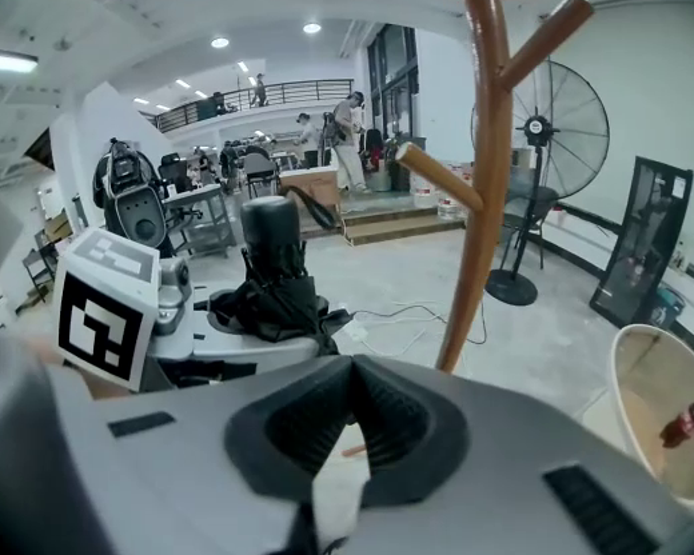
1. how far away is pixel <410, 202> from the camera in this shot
Looks like 2.54 m.
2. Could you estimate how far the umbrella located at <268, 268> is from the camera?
Approximately 0.14 m.
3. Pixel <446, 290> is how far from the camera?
1.32 m.
